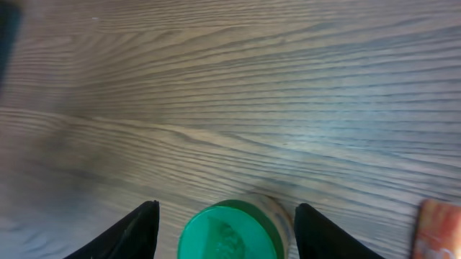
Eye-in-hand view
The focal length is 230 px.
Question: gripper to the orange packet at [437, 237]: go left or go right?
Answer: Right.

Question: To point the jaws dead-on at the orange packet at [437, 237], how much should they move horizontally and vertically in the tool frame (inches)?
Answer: 5.2 in to the right and 2.0 in down.

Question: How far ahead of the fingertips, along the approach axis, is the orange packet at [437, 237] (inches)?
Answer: 1.3 in.

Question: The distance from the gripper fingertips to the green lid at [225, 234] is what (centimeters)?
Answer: 5.2 cm.

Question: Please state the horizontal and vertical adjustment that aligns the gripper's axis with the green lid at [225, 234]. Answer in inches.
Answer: 0.1 in to the left and 1.7 in down.

